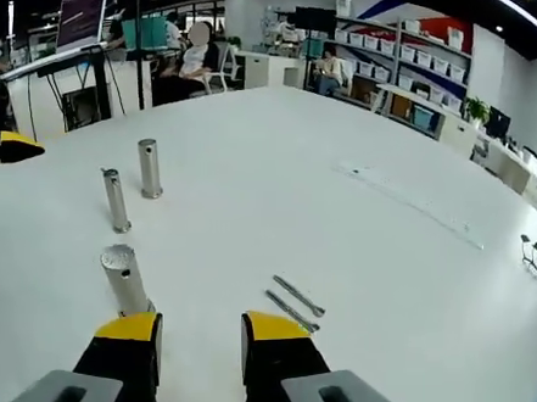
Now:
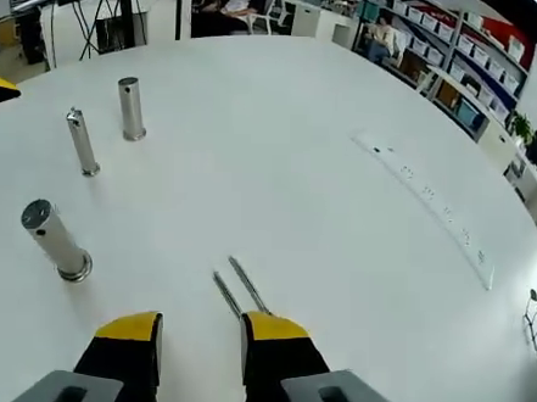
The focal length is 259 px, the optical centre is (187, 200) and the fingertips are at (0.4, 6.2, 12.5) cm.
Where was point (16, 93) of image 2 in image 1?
[40, 150]
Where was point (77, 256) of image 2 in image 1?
[144, 300]
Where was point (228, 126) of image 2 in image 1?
[229, 176]
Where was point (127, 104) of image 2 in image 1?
[147, 164]
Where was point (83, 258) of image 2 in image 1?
[148, 304]
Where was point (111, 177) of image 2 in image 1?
[144, 231]
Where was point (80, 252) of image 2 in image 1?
[146, 298]
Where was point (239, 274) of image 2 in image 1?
[286, 288]
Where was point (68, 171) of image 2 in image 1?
[100, 230]
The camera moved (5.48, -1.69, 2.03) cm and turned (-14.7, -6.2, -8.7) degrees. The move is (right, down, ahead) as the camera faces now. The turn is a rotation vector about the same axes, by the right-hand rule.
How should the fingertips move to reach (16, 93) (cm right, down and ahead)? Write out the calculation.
Match in image 1: (40, 150)
Lens distortion: too large to triangulate
Depth ≈ 18.5 cm
Right of the camera ≈ -15.8 cm
Down from the camera ≈ -10.0 cm
Offset = (right, down, depth) - fingertips = (-15.8, -10.0, 18.5) - (0.4, 6.2, 12.5) = (-16.2, -16.2, 6.0) cm
If I closed now, would that point be between the fingertips? no
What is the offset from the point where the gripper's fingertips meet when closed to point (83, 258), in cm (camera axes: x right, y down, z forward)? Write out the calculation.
Match in image 1: (148, 304)
Lens distortion: small
Without the rotation = (148, 304) rotated by (14.7, 6.2, 8.7) degrees = (169, 228)
Disparity in x = 169 - 83 = 86 px
Pixels from centre = 169 - 187 = -18 px
Depth = (focal length * move right - pixels from centre * move ahead) / disparity = (259 * 5.48 - (-18) * 2.03) / 86 = (1419.32 - (-36.54)) / 86 = 1455.86 / 86 = 16.9 cm
Right of the camera ≈ -7.4 cm
Down from the camera ≈ 4.1 cm
Offset = (right, down, depth) - fingertips = (-7.4, 4.1, 16.9) - (0.4, 6.2, 12.5) = (-7.8, -2.1, 4.4) cm
If I closed now, would that point be between the fingertips? no
